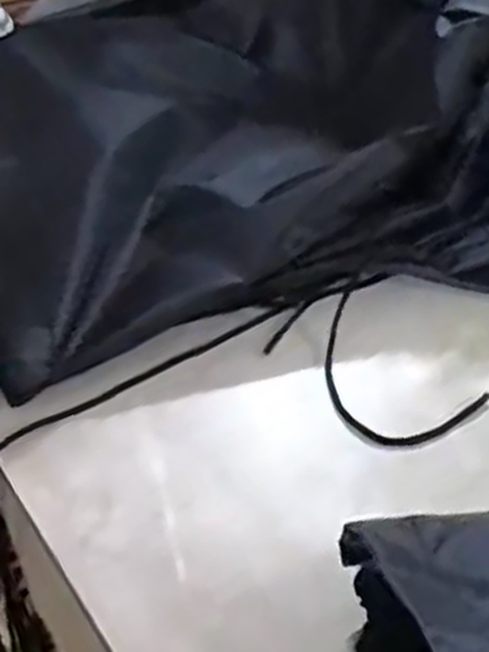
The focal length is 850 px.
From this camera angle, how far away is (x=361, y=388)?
506mm

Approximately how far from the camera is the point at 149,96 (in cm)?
62.8

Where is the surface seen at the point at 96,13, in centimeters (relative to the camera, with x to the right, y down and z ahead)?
(-11.8, -24.9, 67.0)

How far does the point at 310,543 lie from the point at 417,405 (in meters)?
0.111

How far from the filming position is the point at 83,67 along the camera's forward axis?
2.070 ft

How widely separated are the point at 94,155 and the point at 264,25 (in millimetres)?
195

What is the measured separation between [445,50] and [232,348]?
256 mm

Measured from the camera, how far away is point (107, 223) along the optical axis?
0.541 metres

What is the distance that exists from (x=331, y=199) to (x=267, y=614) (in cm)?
25.4

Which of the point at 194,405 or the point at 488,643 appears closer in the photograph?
the point at 488,643

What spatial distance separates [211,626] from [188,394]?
13.9cm

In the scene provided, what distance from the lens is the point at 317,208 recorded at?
1.774 ft

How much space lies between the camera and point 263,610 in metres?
0.421

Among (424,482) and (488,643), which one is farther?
(424,482)

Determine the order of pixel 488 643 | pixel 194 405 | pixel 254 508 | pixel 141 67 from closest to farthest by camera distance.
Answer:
pixel 488 643 < pixel 254 508 < pixel 194 405 < pixel 141 67

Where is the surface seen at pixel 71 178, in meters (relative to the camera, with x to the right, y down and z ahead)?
(-0.112, -0.096, 0.558)

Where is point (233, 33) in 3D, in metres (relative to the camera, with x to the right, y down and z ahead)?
(-0.009, -0.236, 0.672)

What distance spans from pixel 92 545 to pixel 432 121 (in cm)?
33.3

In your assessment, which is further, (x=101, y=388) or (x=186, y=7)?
(x=186, y=7)

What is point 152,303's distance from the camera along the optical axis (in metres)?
0.527

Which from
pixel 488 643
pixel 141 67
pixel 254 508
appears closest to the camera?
pixel 488 643

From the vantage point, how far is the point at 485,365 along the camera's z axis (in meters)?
0.524

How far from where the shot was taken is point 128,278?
529 mm
